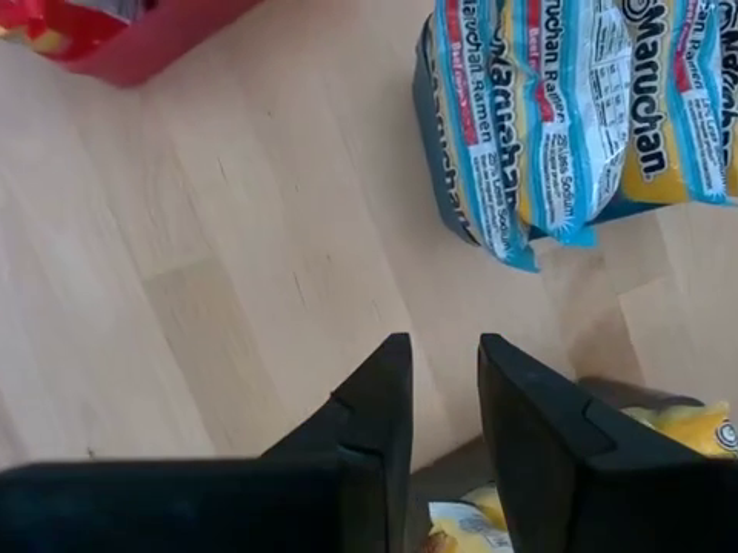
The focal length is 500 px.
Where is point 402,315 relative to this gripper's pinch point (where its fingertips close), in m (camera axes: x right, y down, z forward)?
(0.003, 0.006, 0.215)

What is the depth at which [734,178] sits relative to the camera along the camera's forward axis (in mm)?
235

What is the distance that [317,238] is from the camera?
12.40 inches

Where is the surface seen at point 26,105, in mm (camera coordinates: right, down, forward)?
(-191, -96, 294)

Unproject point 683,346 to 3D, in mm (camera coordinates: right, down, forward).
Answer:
(227, 51, 345)

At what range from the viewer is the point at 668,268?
341 mm

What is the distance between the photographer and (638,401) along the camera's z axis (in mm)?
283

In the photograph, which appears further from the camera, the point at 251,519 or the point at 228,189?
the point at 228,189

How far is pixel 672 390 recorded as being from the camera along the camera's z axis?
0.346 meters

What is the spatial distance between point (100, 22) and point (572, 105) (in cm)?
20.7

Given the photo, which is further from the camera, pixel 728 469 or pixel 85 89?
pixel 85 89

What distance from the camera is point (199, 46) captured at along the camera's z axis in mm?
302

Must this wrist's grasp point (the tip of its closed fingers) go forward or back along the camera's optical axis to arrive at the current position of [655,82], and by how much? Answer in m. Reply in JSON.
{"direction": "forward", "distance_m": 0.124}

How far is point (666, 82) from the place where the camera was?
23.1 cm

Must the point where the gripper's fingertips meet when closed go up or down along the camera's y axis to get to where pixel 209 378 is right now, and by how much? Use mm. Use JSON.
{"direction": "down", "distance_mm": 43}

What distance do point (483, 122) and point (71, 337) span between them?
25.9 centimetres

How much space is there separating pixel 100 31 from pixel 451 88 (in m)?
0.156

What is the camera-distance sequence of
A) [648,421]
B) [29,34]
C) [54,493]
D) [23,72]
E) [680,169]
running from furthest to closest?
[23,72] > [648,421] > [680,169] > [29,34] > [54,493]

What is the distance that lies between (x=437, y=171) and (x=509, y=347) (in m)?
0.227

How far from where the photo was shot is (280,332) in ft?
1.034

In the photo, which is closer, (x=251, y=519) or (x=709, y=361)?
(x=251, y=519)

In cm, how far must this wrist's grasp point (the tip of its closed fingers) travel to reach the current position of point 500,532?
19.6

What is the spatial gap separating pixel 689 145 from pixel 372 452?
24.1 cm

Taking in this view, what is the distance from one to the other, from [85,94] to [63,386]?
16.8cm

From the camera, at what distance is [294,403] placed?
1.044 ft

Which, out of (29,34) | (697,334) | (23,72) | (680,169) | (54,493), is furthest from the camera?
(697,334)

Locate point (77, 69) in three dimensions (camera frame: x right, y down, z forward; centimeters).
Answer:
(-13.2, -9.4, 23.9)
